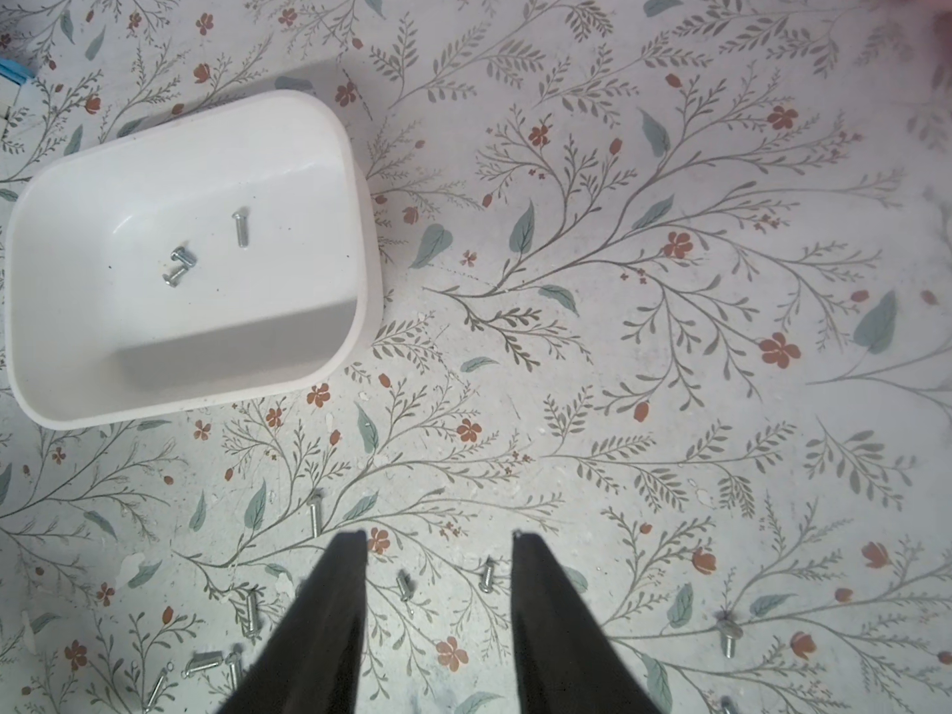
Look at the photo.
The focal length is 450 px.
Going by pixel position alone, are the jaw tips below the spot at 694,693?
No
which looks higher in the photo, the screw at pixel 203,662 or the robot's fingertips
The robot's fingertips
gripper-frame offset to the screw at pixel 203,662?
6.2 inches to the left / 9.7 inches down / 4.2 inches forward
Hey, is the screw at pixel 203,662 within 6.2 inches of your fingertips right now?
No
